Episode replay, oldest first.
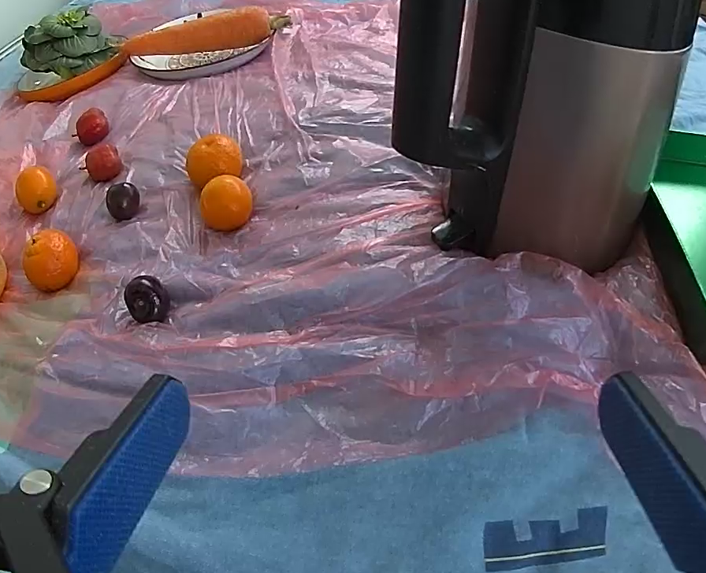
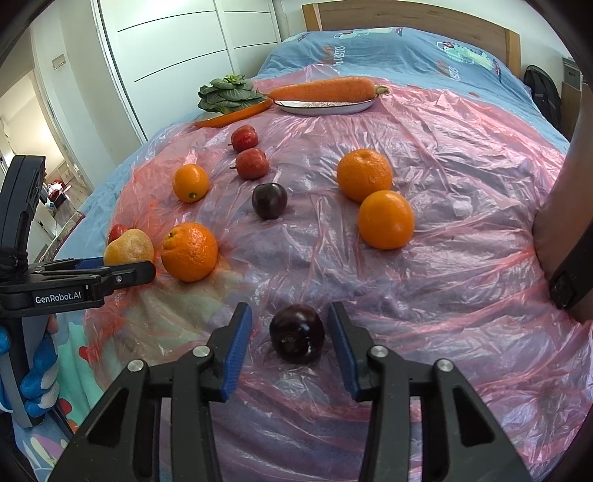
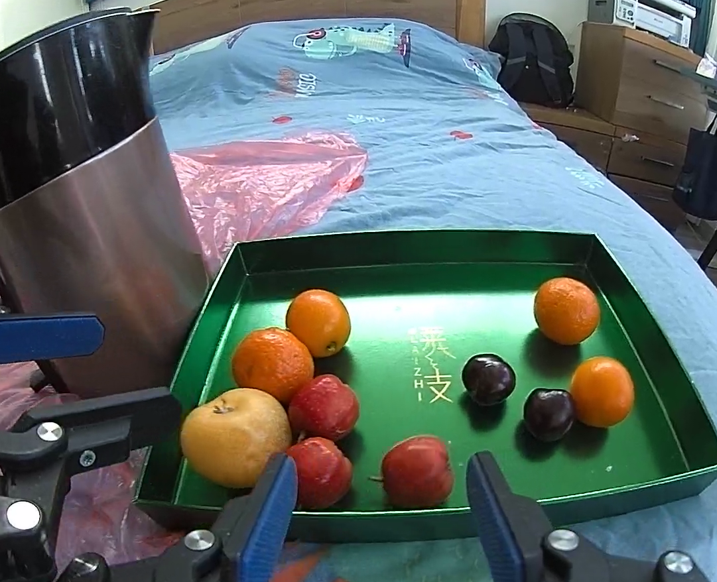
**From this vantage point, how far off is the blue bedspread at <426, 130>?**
About 68.5 centimetres.

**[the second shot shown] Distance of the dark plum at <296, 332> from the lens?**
I'd say 10.0 centimetres.

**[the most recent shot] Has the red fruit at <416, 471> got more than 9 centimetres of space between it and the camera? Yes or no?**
yes

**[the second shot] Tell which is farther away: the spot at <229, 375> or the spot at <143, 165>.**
That would be the spot at <143, 165>.

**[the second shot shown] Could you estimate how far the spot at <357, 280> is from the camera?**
About 12.5 centimetres.

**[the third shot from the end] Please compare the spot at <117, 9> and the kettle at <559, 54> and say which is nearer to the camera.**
The nearer one is the kettle at <559, 54>.

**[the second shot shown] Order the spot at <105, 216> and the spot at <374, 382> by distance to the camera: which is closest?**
The spot at <374, 382>.

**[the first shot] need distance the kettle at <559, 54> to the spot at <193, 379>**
About 24.8 centimetres, straight-line.

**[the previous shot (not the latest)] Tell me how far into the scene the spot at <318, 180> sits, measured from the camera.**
It's about 19.0 centimetres away.

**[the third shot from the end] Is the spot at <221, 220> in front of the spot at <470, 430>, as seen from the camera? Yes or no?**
no

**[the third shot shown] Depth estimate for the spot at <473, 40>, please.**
143.4 centimetres.

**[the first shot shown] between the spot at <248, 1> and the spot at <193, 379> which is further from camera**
It's the spot at <248, 1>.

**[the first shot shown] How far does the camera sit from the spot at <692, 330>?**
The depth is 23.2 centimetres.

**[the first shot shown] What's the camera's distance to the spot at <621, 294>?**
Depth: 26.4 centimetres.

